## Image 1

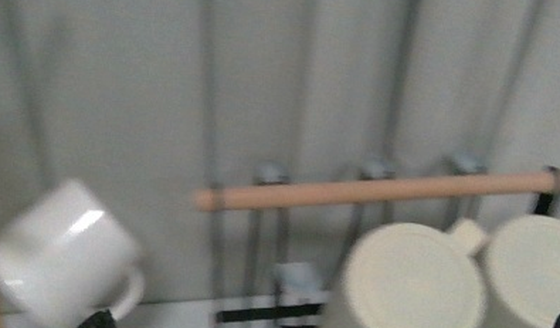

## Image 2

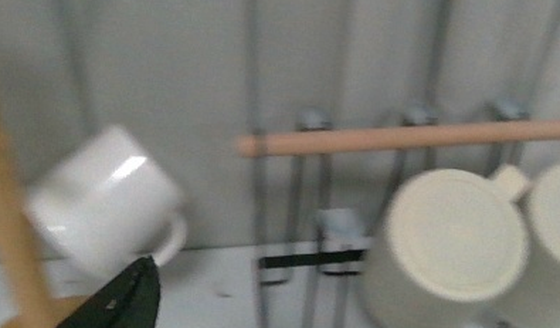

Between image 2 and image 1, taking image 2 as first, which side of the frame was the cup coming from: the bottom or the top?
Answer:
The top
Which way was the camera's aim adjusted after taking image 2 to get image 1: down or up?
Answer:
Up
